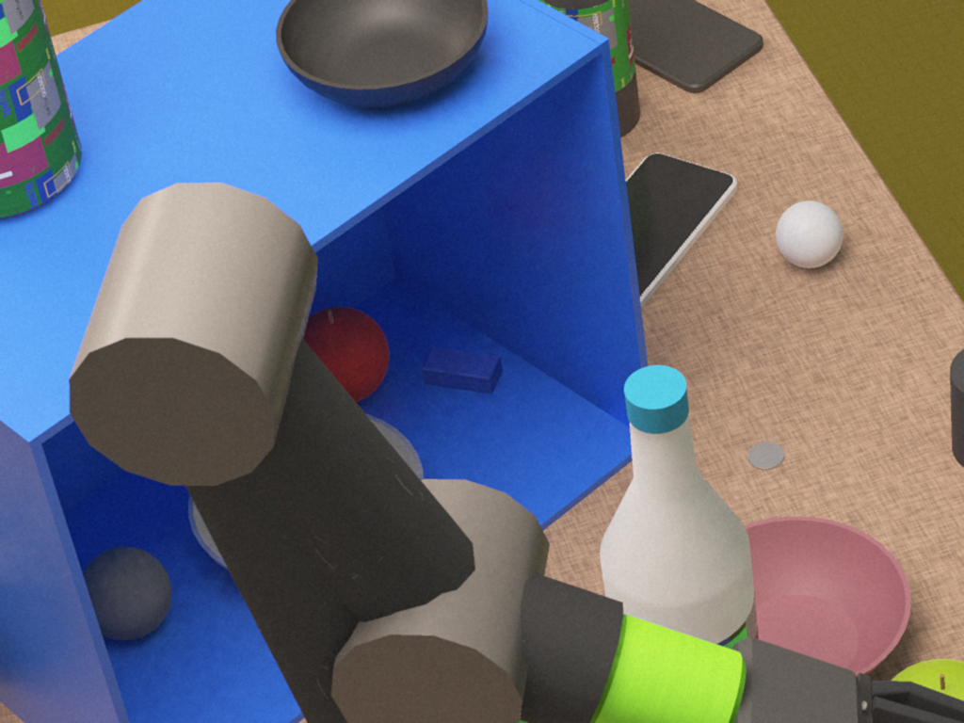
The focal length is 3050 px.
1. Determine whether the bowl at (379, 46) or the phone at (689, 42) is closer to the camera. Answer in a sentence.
Of the bowl at (379, 46) and the phone at (689, 42), nearest the camera position is the bowl.
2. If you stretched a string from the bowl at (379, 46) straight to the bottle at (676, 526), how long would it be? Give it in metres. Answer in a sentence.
The bottle at (676, 526) lies at a distance from the bowl at (379, 46) of about 0.34 m.
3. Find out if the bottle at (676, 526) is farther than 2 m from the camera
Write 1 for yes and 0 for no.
0
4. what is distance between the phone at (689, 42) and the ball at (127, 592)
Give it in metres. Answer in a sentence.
The vector from the phone at (689, 42) to the ball at (127, 592) has a length of 0.62 m.
